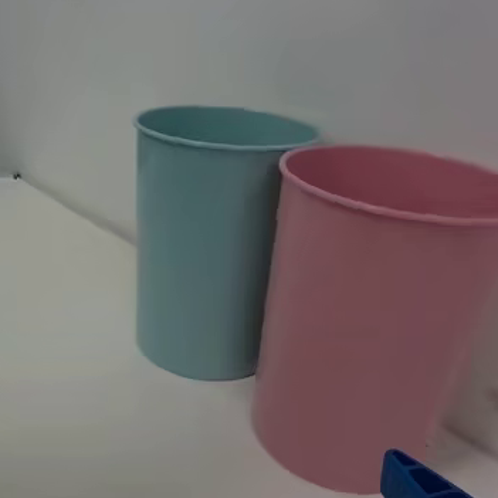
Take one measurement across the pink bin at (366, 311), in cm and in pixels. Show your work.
True size: about 26.6 cm
Opposite edges: (365, 493), (405, 151)
Size in the image = sqrt((405 - 365)^2 + (493 - 151)^2) = 344 px
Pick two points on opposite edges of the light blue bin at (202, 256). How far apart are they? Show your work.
True size: about 26.8 cm
Opposite edges: (227, 108), (227, 380)
Size in the image = 380 - 108 = 272 px
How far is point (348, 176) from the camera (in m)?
0.448
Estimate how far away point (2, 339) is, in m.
0.570
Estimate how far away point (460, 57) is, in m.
0.402
